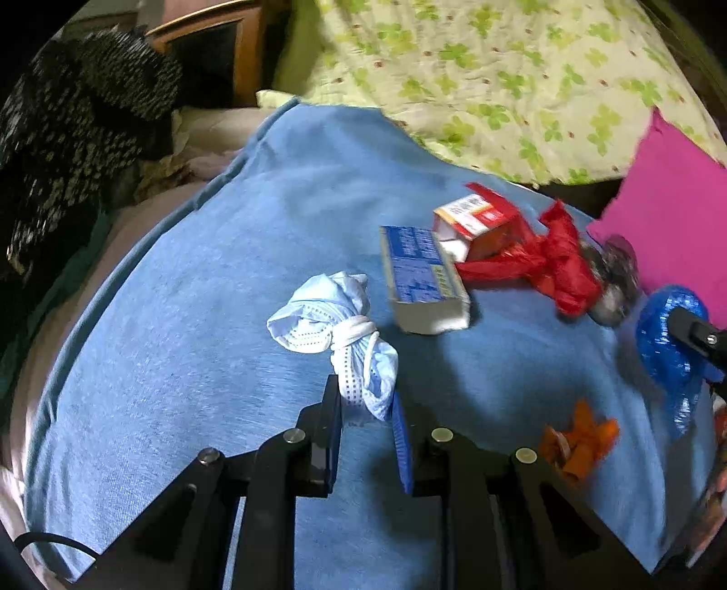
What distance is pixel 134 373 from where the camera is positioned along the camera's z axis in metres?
0.140

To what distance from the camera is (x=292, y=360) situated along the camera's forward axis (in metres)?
0.168

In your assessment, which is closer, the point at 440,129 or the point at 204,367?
the point at 204,367

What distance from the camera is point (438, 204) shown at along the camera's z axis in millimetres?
352

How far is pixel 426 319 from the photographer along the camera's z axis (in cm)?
19.4

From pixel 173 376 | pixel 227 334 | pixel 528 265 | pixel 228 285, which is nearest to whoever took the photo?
pixel 173 376

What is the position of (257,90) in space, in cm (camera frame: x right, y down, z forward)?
(-30.3, -63.8, 57.0)

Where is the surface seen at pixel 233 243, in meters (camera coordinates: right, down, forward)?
(-0.123, -0.065, 0.239)

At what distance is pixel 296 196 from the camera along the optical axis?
316 mm

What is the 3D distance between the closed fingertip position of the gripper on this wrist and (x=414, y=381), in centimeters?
5.5

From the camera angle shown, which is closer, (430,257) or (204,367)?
(204,367)

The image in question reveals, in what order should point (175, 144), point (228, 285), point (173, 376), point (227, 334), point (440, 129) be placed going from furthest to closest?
1. point (440, 129)
2. point (175, 144)
3. point (228, 285)
4. point (227, 334)
5. point (173, 376)

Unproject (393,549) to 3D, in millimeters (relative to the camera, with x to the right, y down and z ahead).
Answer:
(15, 119, 101)

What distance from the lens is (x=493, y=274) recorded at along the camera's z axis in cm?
22.9

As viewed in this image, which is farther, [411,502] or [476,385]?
[476,385]

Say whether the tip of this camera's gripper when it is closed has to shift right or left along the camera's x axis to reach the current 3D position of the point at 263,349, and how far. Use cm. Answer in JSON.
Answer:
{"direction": "left", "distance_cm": 6.3}

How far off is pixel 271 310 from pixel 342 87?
822mm

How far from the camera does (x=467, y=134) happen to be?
611mm

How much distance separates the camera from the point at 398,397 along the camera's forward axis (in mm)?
100

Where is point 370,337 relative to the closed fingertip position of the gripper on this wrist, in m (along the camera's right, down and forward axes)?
(0.003, -0.024, -0.009)

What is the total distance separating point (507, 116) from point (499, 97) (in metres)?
0.074

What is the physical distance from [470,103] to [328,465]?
3.028 ft

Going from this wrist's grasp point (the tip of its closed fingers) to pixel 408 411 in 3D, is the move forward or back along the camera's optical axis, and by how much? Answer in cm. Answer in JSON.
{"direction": "back", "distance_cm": 4.1}

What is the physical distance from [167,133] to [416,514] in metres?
0.637

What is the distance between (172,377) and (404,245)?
0.649 ft

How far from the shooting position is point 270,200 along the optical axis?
30.3 cm
